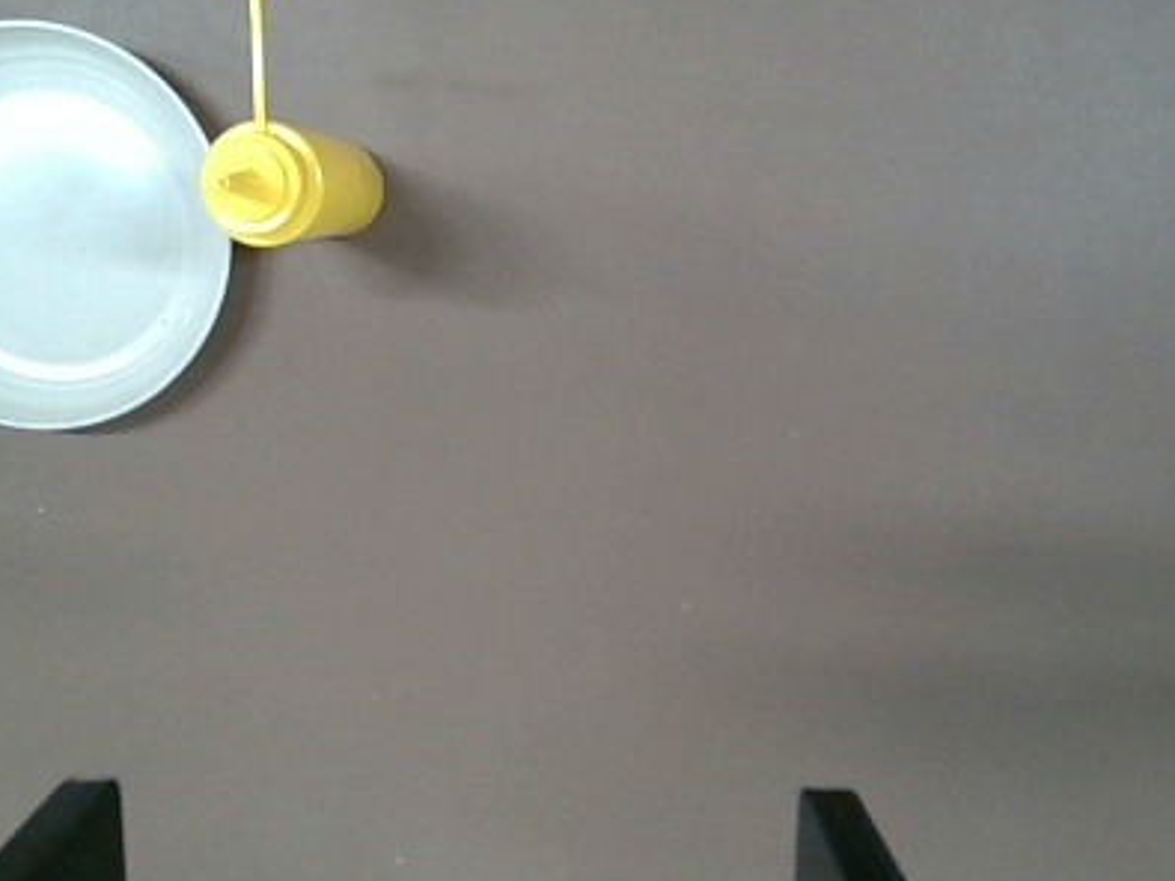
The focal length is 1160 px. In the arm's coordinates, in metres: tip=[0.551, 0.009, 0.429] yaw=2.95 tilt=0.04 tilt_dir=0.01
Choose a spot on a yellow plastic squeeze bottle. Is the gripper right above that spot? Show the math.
Yellow plastic squeeze bottle: pixel (284, 183)
Going straight down, the gripper lands at: (547, 409)
Error right in the picture ~ -0.094 m
Error up in the picture ~ 0.106 m
Picture right, in the arm's axes = (cos(yaw), sin(yaw)) = (cos(2.95), sin(2.95)) = (-0.982, 0.190)
Picture up, in the arm's axes = (-sin(yaw), cos(yaw)) = (-0.190, -0.982)
Move = error right * picture right + error up * picture up = -0.094 * (-0.982, 0.190) + 0.106 * (-0.190, -0.982) = (0.072, -0.122) m
New position = tip + move = (0.551, 0.009) + (0.072, -0.122) = (0.623, -0.113) m
Length of the move = sqrt(0.072**2 + (-0.122)**2) = 0.142 m
Lined up (within 0.02 m)? 0.142 >= 0.02, so no
